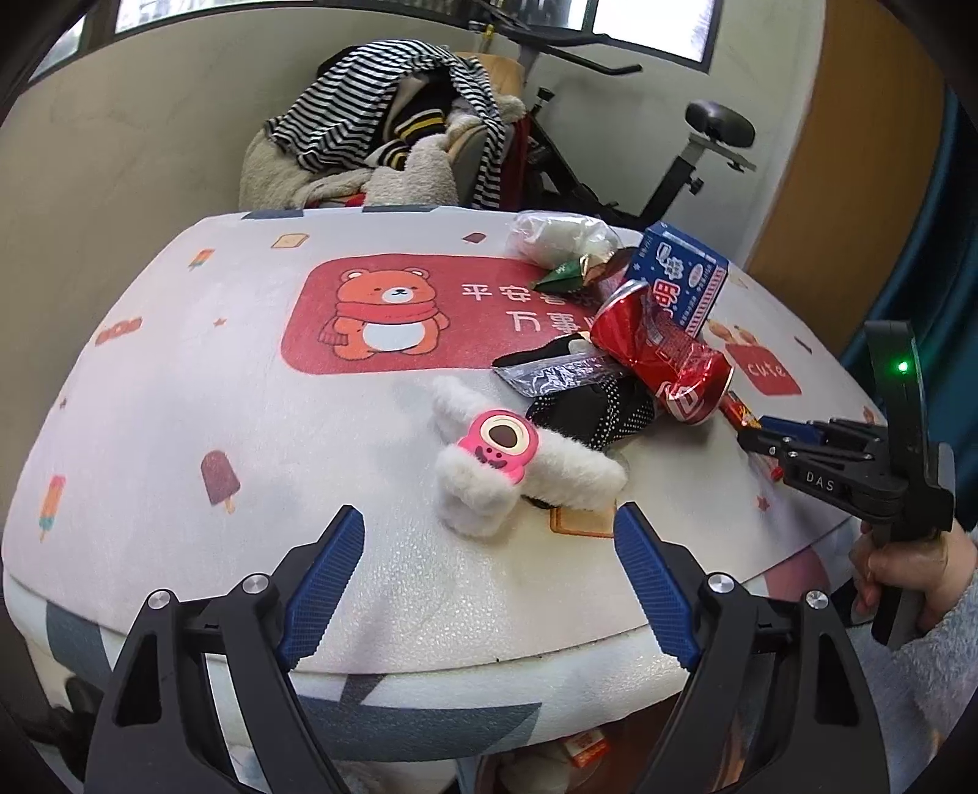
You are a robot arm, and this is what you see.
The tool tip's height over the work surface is 2.0 in.
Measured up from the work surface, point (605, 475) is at 1.4 in.
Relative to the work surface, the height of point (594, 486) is 1.2 in.
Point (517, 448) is 1.5 in above the work surface.
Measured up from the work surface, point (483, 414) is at 1.5 in.
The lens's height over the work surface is 6.7 in.
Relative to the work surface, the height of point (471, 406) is 1.4 in.
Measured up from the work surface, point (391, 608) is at 0.0 in.
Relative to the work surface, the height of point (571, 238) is 1.9 in.
